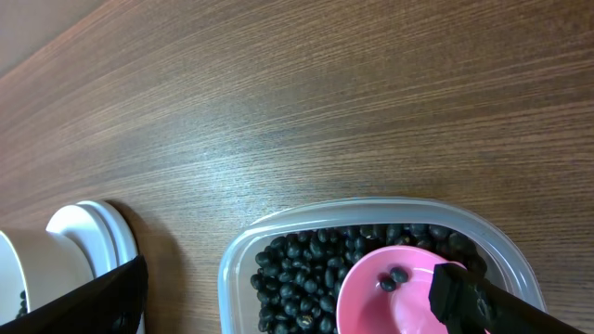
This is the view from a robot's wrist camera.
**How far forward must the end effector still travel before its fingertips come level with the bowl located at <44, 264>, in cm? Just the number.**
12.9

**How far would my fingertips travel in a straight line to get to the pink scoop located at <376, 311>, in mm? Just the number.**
107

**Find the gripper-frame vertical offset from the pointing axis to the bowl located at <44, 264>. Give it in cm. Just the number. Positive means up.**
-11.7

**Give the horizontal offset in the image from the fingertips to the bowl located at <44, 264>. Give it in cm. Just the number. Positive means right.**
-22.1

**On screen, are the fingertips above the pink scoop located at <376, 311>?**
yes

